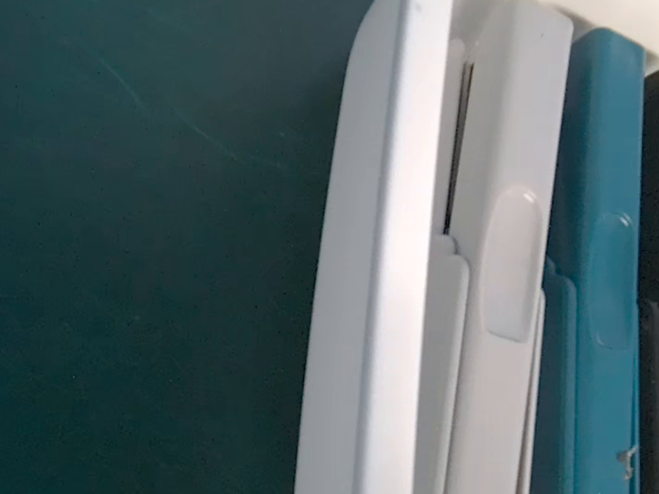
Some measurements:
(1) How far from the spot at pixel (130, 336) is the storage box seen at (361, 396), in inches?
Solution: About 3.1 inches apart.
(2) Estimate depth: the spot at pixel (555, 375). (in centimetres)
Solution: 13.9 centimetres, roughly.
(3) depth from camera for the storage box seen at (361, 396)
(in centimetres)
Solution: I'd estimate 8.3 centimetres.
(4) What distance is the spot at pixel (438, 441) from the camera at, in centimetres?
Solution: Estimated at 12.3 centimetres.
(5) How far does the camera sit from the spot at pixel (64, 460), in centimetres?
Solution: Roughly 13.5 centimetres.
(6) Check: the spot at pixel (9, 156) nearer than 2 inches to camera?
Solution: Nope
